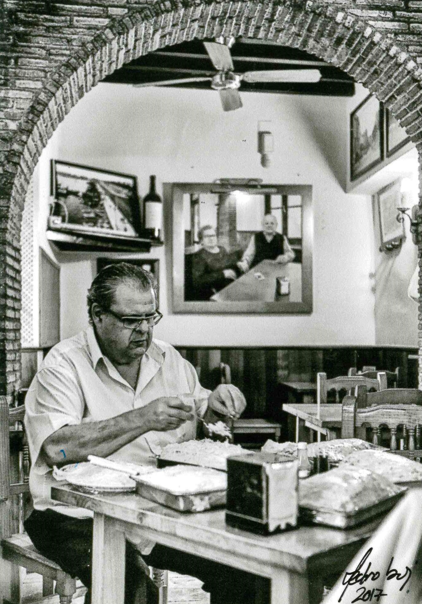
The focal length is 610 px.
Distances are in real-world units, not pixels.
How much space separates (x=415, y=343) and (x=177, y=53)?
394 cm

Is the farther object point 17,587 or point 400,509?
point 17,587

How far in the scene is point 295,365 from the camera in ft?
23.0

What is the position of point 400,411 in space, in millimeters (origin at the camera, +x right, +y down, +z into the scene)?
(759, 439, 2455)

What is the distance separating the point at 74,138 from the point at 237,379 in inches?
130

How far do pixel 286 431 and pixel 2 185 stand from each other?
451 cm

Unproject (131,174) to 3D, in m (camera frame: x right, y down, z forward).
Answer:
(-0.90, -1.46, 6.98)

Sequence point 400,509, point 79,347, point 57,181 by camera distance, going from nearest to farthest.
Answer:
point 400,509
point 79,347
point 57,181

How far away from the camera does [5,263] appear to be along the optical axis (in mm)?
3354

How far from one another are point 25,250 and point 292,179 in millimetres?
3643

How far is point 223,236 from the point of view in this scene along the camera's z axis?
7.03 m

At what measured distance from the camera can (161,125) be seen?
7.11 m

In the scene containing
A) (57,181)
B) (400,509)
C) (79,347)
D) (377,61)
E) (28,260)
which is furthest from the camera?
(57,181)

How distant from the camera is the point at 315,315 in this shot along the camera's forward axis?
7.16 meters

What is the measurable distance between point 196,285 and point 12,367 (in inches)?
146

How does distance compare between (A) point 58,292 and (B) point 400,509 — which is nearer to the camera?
(B) point 400,509

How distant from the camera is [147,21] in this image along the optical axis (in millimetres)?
3443

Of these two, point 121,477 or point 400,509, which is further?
point 121,477

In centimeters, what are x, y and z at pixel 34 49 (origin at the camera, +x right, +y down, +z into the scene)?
(-96, -137, 335)

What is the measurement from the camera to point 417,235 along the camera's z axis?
12.9ft

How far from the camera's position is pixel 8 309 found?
340 centimetres

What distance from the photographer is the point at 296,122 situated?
7.28 m

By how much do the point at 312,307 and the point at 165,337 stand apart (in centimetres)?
174
